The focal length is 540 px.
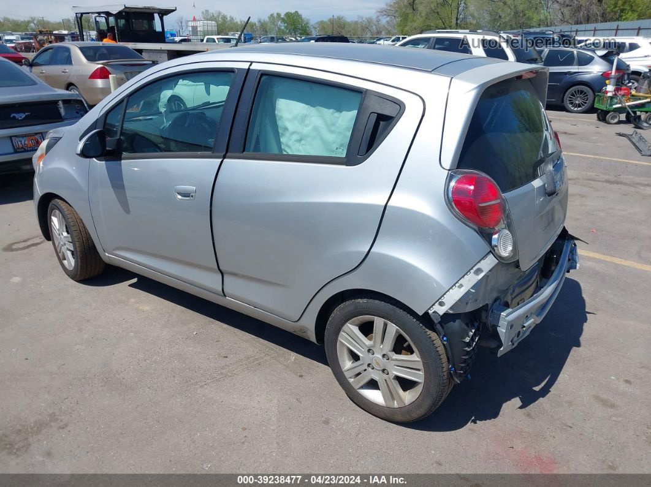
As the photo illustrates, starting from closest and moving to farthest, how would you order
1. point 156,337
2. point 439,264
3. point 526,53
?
1. point 439,264
2. point 156,337
3. point 526,53

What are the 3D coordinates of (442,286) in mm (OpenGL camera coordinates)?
(530, -195, -2453)

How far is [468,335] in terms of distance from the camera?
2557 millimetres

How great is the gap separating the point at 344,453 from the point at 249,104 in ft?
6.48

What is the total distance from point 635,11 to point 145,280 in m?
47.2

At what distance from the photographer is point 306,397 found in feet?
10.3

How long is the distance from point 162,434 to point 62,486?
1.66ft

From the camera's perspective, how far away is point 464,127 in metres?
2.51

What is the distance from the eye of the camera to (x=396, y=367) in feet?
9.11

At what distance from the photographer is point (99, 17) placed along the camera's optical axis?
17.0 m

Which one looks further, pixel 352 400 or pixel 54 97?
pixel 54 97

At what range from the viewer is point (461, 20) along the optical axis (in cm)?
4612

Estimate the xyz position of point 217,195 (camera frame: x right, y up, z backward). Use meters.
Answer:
(-0.63, 0.28, -3.14)

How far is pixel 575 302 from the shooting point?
423cm

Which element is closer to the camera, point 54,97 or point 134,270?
point 134,270

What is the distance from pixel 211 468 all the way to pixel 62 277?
2.73 metres

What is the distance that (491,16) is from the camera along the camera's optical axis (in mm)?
44281

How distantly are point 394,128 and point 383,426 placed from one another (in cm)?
158

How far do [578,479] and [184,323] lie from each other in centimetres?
265

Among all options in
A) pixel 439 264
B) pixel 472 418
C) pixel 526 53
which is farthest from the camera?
pixel 526 53

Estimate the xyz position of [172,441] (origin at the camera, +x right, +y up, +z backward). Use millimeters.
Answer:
(-792, -1025, -2797)

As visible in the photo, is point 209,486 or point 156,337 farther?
point 156,337

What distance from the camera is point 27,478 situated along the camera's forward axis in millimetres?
2564
